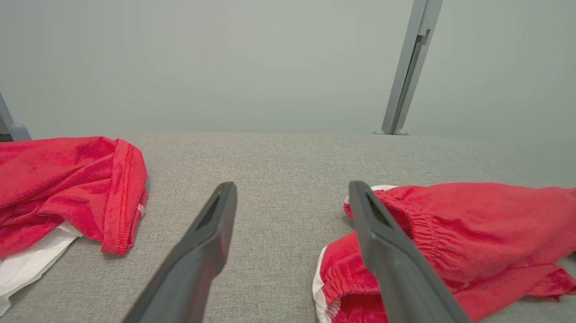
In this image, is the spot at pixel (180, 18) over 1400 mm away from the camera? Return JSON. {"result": false}
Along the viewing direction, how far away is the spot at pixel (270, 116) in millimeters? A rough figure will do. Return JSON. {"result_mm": 750}
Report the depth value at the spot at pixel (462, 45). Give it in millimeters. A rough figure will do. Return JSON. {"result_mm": 676}
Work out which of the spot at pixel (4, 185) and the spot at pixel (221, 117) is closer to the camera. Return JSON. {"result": "spot at pixel (4, 185)"}
